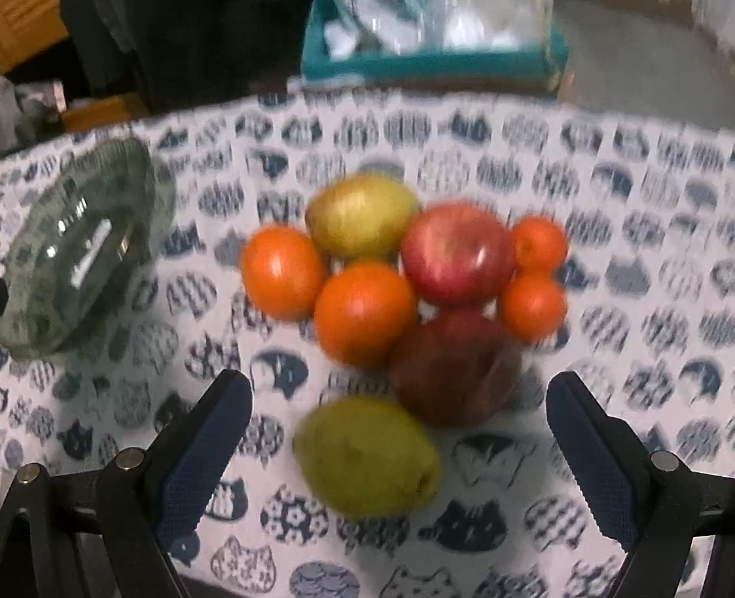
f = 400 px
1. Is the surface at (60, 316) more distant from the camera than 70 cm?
No.
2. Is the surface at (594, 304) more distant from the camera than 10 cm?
Yes.
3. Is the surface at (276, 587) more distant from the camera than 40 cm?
No.
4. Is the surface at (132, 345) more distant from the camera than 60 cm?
No.
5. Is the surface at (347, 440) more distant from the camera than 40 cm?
No.
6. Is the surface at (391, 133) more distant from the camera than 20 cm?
Yes.
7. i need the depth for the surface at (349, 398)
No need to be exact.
About 21 cm.
